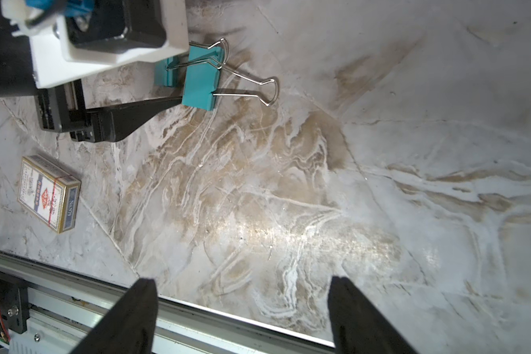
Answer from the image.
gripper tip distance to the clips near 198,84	0.17 metres
